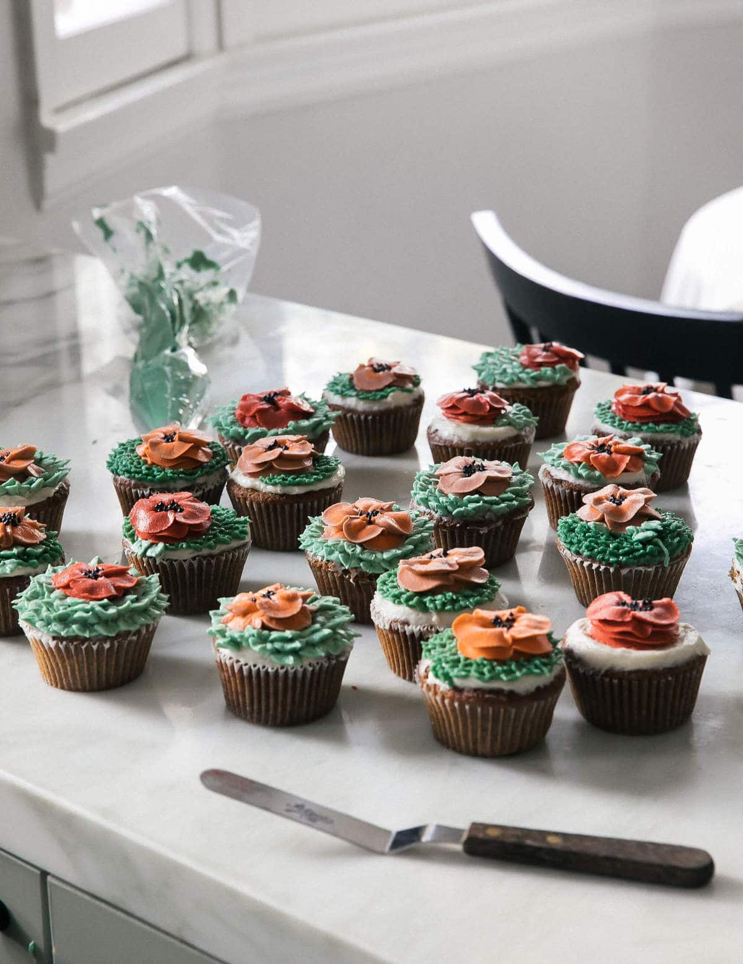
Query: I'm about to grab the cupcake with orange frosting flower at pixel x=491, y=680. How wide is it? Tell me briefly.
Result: Just about 7.3 cm.
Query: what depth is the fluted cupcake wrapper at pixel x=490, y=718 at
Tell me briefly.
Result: It's roughly 96.0 cm from the lens.
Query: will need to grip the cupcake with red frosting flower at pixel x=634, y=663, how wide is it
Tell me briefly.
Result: Somewhere near 7.0 cm.
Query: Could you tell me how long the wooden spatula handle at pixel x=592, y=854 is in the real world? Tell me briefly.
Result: I'd say 11.5 cm.
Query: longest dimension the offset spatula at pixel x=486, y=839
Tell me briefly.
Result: Probably 23.7 cm.
